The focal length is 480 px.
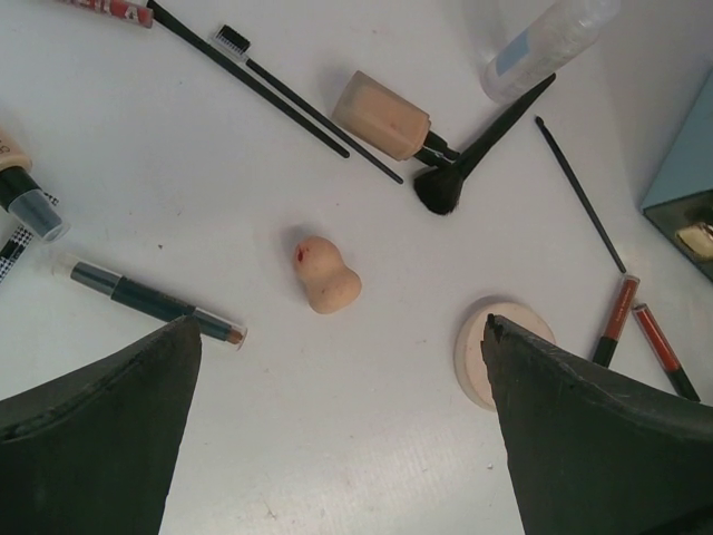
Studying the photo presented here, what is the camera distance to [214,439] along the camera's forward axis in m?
0.309

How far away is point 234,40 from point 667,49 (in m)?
0.459

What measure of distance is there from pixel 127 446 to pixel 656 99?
57.6 cm

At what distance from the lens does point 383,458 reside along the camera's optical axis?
34.6 cm

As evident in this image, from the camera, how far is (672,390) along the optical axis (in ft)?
1.469

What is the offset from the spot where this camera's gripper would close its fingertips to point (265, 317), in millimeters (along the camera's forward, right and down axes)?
(183, -58, 16)

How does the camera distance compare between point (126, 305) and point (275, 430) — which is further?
point (275, 430)

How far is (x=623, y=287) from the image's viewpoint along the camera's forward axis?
0.443 metres

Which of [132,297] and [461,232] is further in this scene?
[461,232]

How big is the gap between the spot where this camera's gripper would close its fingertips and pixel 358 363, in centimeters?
20.7

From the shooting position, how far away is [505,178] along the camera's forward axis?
41.8cm

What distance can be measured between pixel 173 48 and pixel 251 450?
0.285 meters

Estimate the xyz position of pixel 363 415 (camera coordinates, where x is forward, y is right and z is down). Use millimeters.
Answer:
(345, 5, 107)

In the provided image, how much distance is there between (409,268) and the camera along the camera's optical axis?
37.4cm

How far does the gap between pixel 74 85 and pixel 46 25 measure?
0.044 meters

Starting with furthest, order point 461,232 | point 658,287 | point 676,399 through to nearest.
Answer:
point 658,287 → point 461,232 → point 676,399

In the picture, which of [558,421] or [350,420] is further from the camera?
[350,420]

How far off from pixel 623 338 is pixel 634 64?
282mm

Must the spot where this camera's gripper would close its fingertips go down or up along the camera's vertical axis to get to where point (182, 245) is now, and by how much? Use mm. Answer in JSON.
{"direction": "up", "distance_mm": 33}

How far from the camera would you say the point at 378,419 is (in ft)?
1.143

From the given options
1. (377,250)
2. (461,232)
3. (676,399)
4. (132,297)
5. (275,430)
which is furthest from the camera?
(461,232)

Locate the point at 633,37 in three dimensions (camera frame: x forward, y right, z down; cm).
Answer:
(50.0, 28.7, -23.9)

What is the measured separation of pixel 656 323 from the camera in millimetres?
438

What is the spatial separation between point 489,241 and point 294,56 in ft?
0.707

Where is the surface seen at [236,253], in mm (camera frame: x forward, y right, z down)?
(331, -84, -10)

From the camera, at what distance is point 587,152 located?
17.89 inches

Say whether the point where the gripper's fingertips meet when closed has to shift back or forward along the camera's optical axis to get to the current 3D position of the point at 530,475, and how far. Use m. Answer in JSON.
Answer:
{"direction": "back", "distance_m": 0.038}
